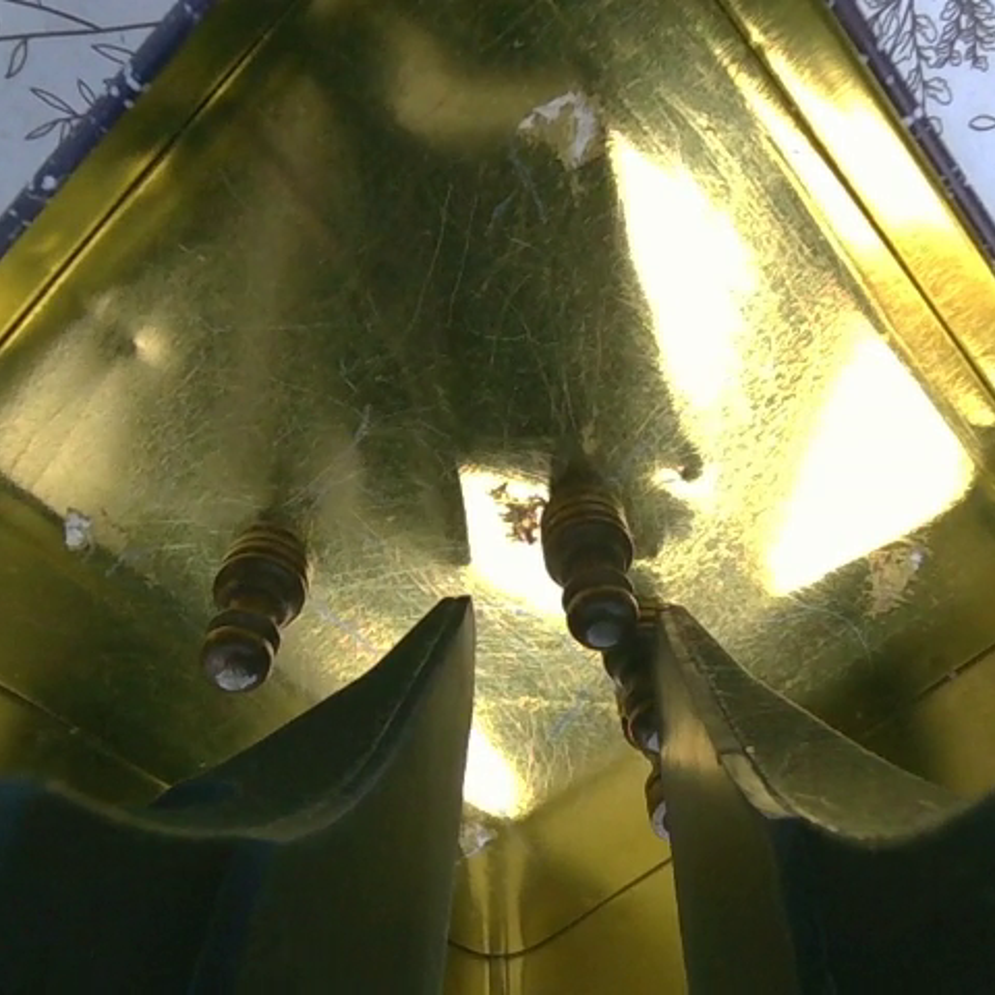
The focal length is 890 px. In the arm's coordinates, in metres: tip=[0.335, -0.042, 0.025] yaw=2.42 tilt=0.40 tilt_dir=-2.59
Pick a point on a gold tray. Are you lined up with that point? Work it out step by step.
Gold tray: pixel (475, 237)
Going straight down, the gripper lands at: (567, 618)
Gap right in the image ≈ -0.012 m
Gap up in the image ≈ 0.060 m
Image right, in the arm's axes = (cos(yaw), sin(yaw)) = (cos(2.42), sin(2.42)) = (-0.751, 0.661)
Image up, in the arm's axes = (-sin(yaw), cos(yaw)) = (-0.661, -0.751)
Move = gap right * image right + gap up * image up = -0.012 * (-0.751, 0.661) + 0.060 * (-0.661, -0.751) = (-0.031, -0.053) m
New position = tip + move = (0.335, -0.042) + (-0.031, -0.053) = (0.304, -0.095) m
Length of the move = sqrt((-0.031)^2 + (-0.053)^2) = 0.061 m
Lined up (within 0.02 m)? 0.061 >= 0.02, so no
